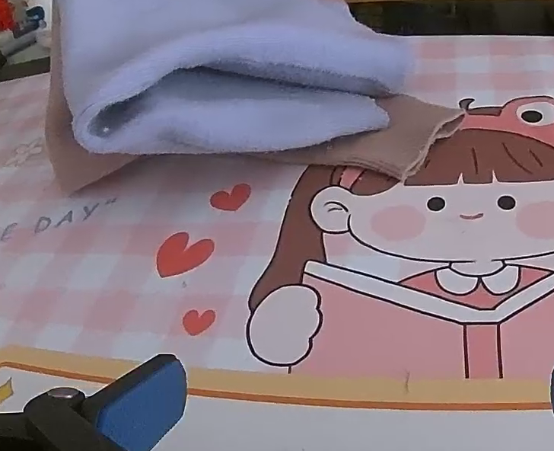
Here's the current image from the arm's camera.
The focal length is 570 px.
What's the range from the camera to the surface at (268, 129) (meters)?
~0.304 m

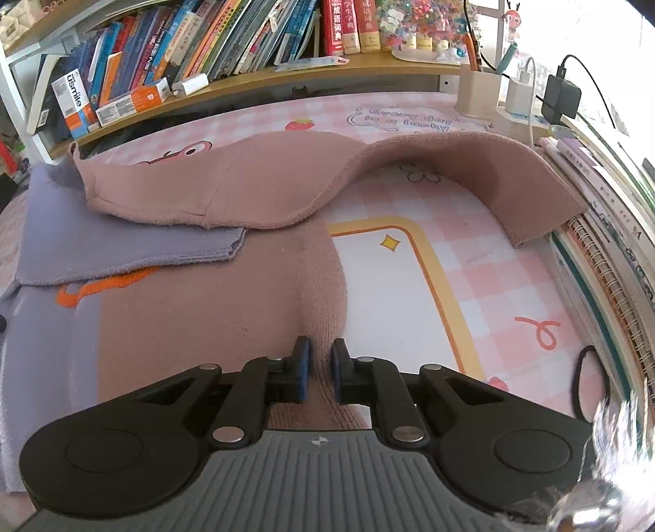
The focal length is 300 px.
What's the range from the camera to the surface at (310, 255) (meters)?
~0.189 m

